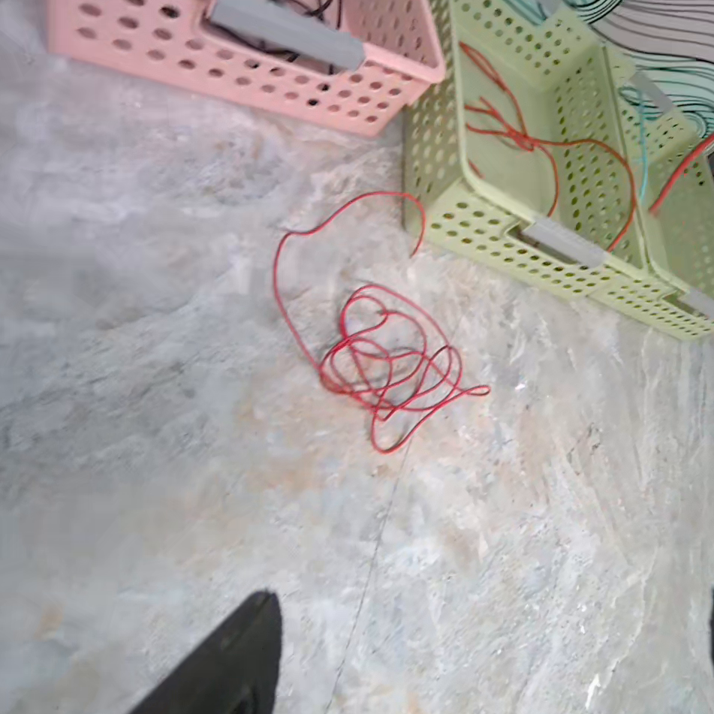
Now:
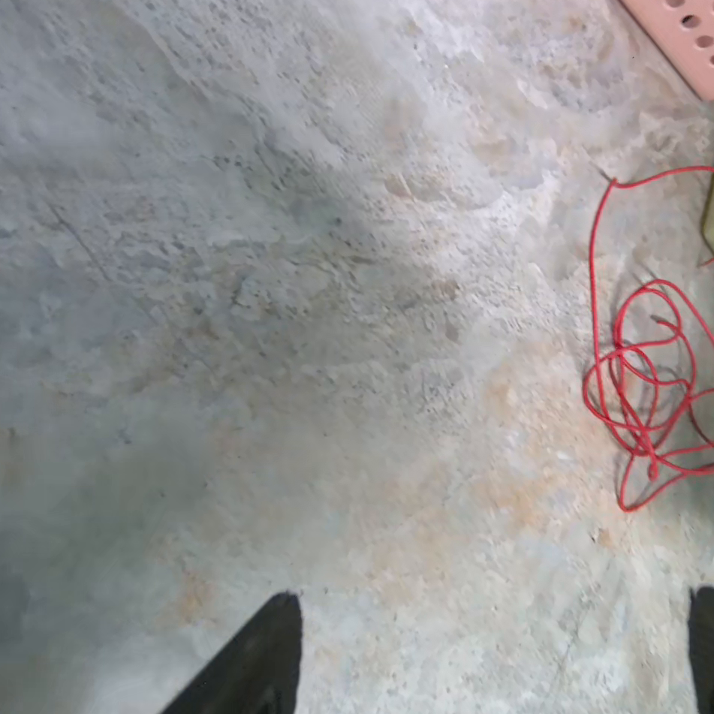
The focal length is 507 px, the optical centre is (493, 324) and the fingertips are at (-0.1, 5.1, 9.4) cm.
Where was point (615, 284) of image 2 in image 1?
[332, 302]
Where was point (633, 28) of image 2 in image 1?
[280, 120]
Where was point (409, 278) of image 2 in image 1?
[139, 376]
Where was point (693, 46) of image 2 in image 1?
[330, 113]
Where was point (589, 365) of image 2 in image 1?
[322, 366]
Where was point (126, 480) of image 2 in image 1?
out of view
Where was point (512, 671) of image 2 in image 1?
[327, 579]
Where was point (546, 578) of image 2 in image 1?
[337, 514]
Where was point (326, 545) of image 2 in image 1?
[137, 555]
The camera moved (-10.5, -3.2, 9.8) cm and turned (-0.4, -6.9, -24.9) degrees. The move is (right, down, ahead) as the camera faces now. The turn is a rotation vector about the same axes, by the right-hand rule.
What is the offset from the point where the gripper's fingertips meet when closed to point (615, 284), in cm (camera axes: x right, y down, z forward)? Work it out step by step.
Same point in image 1: (332, 302)
Lens distortion: small
Without the rotation = (332, 302) rotated by (0.4, 6.9, 24.9) degrees = (419, 248)
Parallax in x = 419 - 615 = -196 px
Pixels from centre = 419 - 493 = -74 px
Depth = (focal length · move right - pixels from centre · move ahead) / parallax = (507 · (-10.5) - (-74) · 9.8) / (-196) = (-5323.5 - (-725.2)) / (-196) = -4598.3 / (-196) = 23.5 cm
Right of the camera ≈ 5.7 cm
Down from the camera ≈ -1.7 cm
From the fingertips = (right, down, depth) - fingertips = (5.7, -1.7, 23.5) - (-0.1, 5.1, 9.4) = (5.8, -6.8, 14.1) cm
Between the fingers? no
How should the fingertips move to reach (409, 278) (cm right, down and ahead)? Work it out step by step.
Same point in image 1: (139, 376)
Lens distortion: small
Without the rotation = (139, 376) rotated by (0.4, 6.9, 24.9) degrees = (232, 238)
Parallax in x = 232 - 409 = -177 px
Pixels from centre = 232 - 493 = -261 px
Depth = (focal length · move right - pixels from centre · move ahead) / parallax = (507 · (-10.5) - (-261) · 9.8) / (-177) = (-5323.5 - (-2557.8)) / (-177) = -2765.7 / (-177) = 15.6 cm
Right of the camera = (x - centre x) · depth / focal length = (409 - 493) · 15.6 / 507 = -2.6 cm
Down from the camera = (y - centre y) · depth / focal length = (278 - 324) · 15.6 / 507 = -1.4 cm
From the fingertips = (right, down, depth) - fingertips = (-2.6, -1.4, 15.6) - (-0.1, 5.1, 9.4) = (-2.5, -6.5, 6.2) cm
Between the fingers? no
